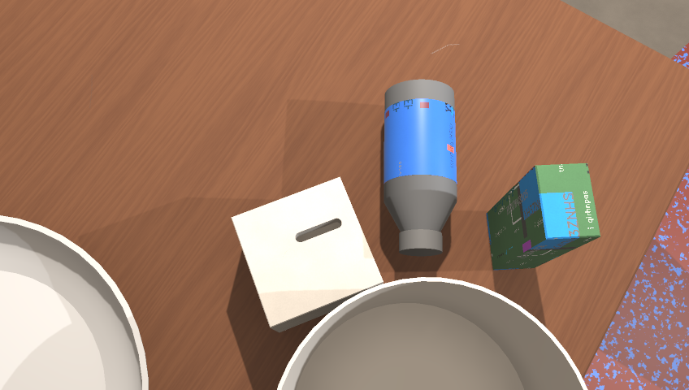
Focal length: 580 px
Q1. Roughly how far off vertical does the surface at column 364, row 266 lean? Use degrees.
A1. About 90 degrees.

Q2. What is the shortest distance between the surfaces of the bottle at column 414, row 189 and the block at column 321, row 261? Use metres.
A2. About 0.022 m.

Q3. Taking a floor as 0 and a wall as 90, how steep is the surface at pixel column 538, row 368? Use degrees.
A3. About 88 degrees.

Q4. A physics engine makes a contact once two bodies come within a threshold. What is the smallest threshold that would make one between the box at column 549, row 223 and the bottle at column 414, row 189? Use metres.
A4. About 0.027 m.

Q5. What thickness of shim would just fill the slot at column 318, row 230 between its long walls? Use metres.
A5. About 0.007 m.

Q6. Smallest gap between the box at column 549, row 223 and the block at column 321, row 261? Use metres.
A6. About 0.087 m.

